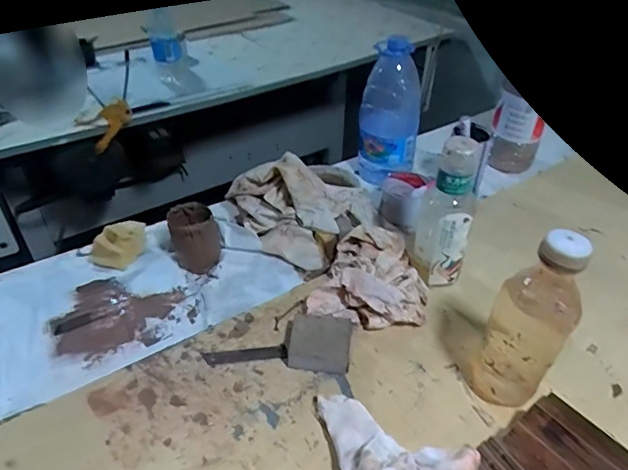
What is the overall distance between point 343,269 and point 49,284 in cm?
39.3

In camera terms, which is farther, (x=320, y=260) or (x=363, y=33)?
(x=363, y=33)

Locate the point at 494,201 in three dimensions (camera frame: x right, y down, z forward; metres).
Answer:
(0.303, -0.057, 0.834)

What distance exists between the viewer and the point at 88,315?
0.635 metres

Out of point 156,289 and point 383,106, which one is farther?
point 383,106

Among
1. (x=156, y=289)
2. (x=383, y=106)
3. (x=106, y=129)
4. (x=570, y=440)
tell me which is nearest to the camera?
(x=570, y=440)

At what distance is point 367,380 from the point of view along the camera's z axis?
55.4 centimetres

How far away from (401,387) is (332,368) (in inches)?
3.11

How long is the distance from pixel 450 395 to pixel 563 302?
0.172 m

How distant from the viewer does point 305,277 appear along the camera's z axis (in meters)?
0.691

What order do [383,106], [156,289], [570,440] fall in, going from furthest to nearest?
[383,106] > [156,289] > [570,440]

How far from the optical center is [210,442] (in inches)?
19.59

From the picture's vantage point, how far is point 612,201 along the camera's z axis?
80.4 cm

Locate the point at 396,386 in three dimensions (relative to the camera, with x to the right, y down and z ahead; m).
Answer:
(0.092, 0.169, 0.551)

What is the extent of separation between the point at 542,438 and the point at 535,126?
1.845 ft

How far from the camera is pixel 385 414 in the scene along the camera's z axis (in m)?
0.525

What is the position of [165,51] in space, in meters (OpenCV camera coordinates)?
(-0.310, -0.384, 1.036)

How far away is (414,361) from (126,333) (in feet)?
1.154

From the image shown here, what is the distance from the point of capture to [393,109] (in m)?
0.829

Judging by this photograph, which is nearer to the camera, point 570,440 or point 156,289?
point 570,440

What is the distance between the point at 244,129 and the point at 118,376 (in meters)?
1.088

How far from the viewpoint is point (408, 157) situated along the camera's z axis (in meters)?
0.859

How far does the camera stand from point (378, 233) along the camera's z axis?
2.320 ft
